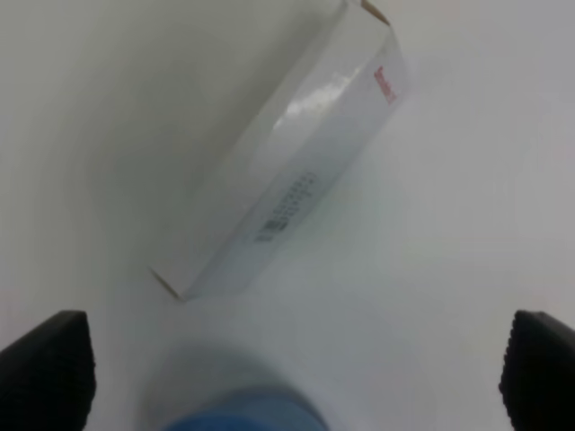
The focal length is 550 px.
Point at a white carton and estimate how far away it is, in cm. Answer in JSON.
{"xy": [287, 162], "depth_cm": 22.8}
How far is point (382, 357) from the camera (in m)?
0.29
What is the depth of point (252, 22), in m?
0.32
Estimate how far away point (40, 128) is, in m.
0.35
